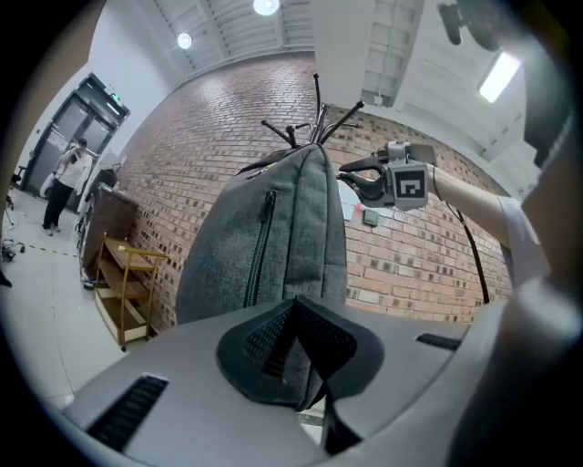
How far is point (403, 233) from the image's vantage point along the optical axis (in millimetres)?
667

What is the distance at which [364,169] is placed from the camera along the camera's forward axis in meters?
0.24

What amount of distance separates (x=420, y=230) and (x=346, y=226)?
480mm

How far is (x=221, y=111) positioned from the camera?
118.9 centimetres

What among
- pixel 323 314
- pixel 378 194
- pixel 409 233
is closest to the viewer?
pixel 323 314

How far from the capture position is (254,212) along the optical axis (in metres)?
0.17

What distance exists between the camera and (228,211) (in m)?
0.18

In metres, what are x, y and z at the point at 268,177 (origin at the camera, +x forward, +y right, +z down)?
(0.189, -0.037, -0.077)

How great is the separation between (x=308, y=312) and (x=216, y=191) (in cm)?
103.9

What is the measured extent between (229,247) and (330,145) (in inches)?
39.63

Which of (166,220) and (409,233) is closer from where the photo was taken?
(409,233)

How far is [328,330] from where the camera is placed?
6.9cm

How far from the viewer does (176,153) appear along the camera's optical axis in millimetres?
1109

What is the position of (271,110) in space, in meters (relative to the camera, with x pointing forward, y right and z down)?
(1.054, -0.210, -1.144)

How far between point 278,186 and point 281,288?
5.06 inches

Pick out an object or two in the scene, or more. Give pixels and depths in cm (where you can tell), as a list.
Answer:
- dark zipper (259,245): 15.2 cm
- person (65,178)

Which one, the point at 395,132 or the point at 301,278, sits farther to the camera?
the point at 395,132

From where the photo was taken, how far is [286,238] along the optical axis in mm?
152
